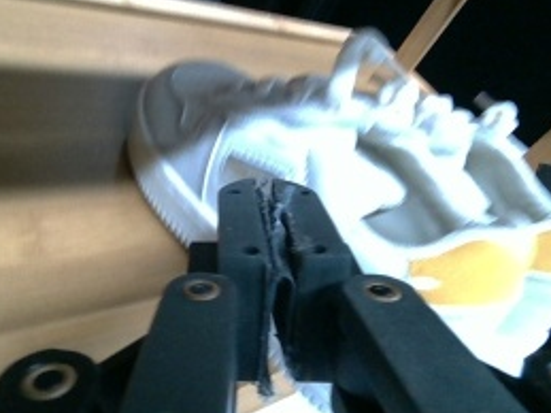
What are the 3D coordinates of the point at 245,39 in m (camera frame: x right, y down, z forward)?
(-0.021, -0.115, 0.314)

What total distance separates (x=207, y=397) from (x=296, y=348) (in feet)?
0.110

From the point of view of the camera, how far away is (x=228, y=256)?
81 millimetres

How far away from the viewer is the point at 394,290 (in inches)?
2.87

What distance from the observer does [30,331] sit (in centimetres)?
12.3

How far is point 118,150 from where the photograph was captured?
18.8 centimetres

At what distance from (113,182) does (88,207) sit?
1.7cm

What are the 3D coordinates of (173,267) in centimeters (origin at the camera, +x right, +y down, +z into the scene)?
(-3.6, 2.1, 16.1)

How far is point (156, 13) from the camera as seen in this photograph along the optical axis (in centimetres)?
27.8

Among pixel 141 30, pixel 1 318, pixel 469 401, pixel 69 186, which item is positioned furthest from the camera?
pixel 141 30

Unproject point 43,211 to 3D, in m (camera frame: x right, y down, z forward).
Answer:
(-0.080, 0.002, 0.151)

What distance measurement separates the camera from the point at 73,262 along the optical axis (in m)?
0.144

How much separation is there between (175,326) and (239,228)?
3.0cm

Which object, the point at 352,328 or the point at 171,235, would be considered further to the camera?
the point at 171,235

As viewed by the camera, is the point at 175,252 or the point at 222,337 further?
the point at 175,252

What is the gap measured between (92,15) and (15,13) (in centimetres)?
4.2

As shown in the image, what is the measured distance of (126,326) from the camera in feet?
0.452

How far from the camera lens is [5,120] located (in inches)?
6.65

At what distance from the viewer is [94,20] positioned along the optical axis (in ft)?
0.799

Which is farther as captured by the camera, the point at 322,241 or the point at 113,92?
the point at 113,92

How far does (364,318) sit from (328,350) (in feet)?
0.063

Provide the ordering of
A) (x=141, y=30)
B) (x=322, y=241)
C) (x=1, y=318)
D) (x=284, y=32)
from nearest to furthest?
(x=322, y=241) < (x=1, y=318) < (x=141, y=30) < (x=284, y=32)

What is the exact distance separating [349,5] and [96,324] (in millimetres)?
1386
